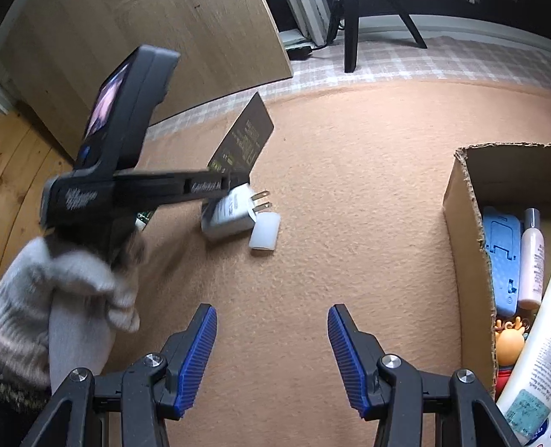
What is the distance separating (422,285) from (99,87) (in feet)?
1.807

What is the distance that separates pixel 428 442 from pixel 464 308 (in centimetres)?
9.4

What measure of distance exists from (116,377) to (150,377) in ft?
0.054

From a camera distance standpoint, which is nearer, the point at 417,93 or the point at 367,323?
the point at 367,323

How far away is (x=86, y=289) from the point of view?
0.115m

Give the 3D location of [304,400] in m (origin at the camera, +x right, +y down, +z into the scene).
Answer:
(0.020, 0.120, 0.149)

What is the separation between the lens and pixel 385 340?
0.151 metres

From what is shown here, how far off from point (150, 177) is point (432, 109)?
271mm

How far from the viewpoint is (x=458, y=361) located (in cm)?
12.5

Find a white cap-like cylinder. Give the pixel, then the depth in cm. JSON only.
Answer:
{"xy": [265, 232], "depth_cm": 21.3}

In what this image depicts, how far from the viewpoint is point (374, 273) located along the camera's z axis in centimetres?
17.6

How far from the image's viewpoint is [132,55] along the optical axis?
0.116m

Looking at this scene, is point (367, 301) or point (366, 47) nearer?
point (367, 301)

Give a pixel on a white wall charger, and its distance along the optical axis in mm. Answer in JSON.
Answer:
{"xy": [229, 214], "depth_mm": 217}

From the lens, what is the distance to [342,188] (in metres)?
0.218

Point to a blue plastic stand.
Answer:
(501,262)

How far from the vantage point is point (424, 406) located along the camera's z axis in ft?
0.191

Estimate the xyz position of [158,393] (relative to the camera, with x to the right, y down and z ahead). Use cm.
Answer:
(-3.5, 5.0, 6.0)

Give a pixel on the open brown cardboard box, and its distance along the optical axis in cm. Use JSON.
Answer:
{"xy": [457, 184], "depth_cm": 13.2}

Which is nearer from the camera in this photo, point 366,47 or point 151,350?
point 151,350

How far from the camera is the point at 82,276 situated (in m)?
0.111

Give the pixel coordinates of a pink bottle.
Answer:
(531, 262)
